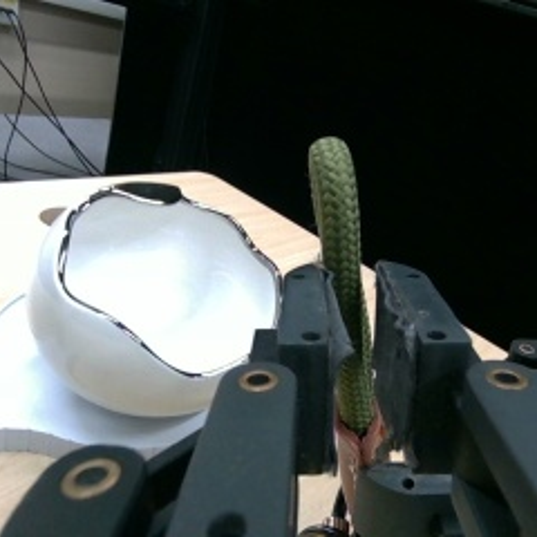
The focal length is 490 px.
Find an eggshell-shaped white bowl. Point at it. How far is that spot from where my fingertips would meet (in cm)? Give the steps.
Where the fingertips would meet: at (354, 300), depth ≈ 11.4 cm
Eggshell-shaped white bowl: at (153, 296), depth ≈ 30.6 cm
Forward = object depth - fingertip depth = 30.6 - 11.4 = 19.2 cm
Right of the fingertips ≈ -11.0 cm
Down from the fingertips ≈ 1.0 cm
Total distance = √(forward² + right² + down²) = √(19.2² + (-11.0)² + 1.0²) = 22.2 cm
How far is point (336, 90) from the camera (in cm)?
114.2
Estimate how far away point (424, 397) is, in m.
0.078
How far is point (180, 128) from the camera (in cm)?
134.3
